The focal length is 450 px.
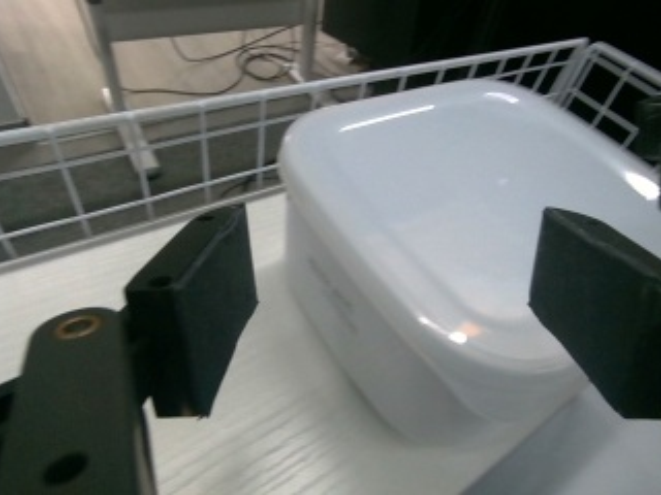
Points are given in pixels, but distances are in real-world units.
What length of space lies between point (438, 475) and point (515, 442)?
0.070 meters

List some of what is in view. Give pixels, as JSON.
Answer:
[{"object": "container", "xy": [463, 196]}]

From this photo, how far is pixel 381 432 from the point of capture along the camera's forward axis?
0.332 meters

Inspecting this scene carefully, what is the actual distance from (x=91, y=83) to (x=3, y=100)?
397mm

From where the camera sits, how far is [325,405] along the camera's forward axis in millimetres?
341

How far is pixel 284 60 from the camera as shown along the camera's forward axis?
6.655ft

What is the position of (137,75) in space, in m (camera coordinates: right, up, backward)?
(-0.739, 0.664, -1.778)

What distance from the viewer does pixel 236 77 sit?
1887 millimetres

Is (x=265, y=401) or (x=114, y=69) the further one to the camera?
(x=114, y=69)

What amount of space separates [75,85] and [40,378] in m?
1.905

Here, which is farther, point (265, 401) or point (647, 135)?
point (265, 401)

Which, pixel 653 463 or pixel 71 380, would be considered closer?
pixel 71 380

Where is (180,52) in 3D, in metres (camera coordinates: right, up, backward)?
(-0.631, 0.828, -1.947)

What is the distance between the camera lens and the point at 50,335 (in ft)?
0.260

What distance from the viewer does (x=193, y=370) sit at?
90 mm

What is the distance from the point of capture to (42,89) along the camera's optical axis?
1614 mm

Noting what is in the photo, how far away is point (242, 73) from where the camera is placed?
191.1 cm

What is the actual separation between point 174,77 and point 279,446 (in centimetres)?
179.5
